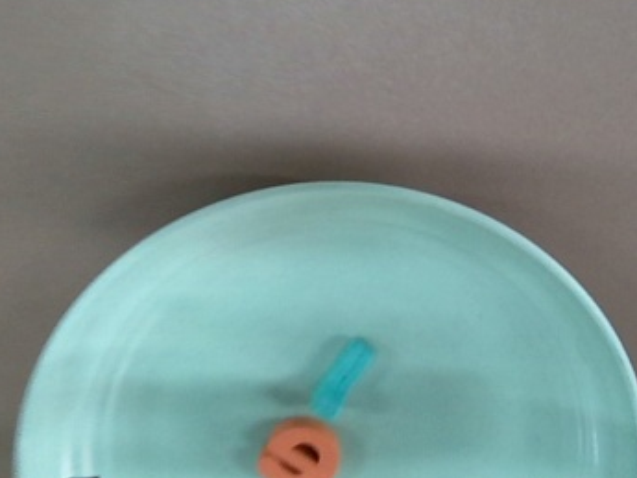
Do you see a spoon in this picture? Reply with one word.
No
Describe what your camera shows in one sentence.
A pale turquoise plate sits on a plain grey-brown surface, holding a small blue strip-like piece and a round orange piece with a hole in it.
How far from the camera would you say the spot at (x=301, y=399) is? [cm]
24.0 cm
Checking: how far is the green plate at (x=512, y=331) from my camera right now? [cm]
23.1 cm
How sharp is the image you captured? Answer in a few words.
Somewhat blurry
